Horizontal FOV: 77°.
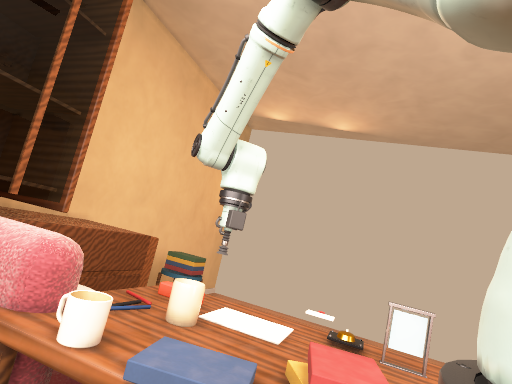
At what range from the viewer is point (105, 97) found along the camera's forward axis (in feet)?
9.050

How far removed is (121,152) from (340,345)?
8.645 feet

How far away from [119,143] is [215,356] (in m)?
2.717

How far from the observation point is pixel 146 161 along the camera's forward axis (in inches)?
132.58

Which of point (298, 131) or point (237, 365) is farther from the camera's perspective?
point (298, 131)

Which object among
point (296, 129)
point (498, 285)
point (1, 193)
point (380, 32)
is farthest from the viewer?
point (296, 129)

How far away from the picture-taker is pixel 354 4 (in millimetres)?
2466

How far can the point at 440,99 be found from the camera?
11.480ft

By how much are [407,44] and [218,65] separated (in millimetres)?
2077

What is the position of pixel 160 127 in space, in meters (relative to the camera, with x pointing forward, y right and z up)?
(3.489, -1.041, 0.703)

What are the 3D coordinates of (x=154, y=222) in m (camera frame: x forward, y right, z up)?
(3.654, -1.159, -0.348)

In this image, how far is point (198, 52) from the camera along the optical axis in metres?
3.654

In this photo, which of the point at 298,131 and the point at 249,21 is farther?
the point at 298,131

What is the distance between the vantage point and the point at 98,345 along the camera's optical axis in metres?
0.685

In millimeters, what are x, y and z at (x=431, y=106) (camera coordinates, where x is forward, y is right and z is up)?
(3683, 2020, 984)

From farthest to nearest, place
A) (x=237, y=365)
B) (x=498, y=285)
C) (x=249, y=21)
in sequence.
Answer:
(x=249, y=21) > (x=237, y=365) > (x=498, y=285)

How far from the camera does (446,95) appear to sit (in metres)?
3.398

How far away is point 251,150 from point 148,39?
3.022m

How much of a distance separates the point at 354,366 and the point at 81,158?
172.7cm

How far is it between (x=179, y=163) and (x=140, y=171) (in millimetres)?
681

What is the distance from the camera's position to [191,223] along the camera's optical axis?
4410 millimetres

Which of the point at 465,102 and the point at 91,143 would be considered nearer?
the point at 91,143

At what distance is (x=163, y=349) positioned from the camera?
2.141ft
